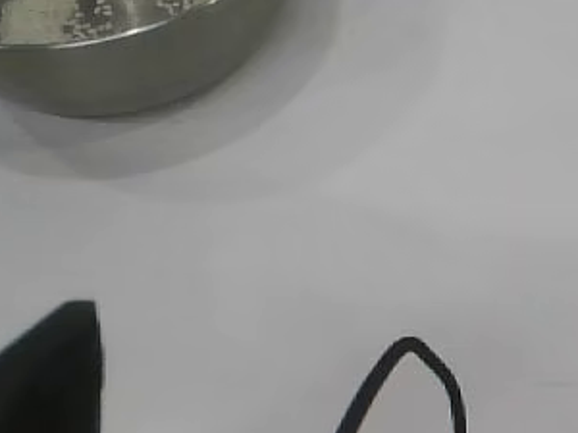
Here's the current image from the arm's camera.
distance camera to the rice container located at column 56, row 47: 379mm.
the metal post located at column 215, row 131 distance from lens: No metal post in view.
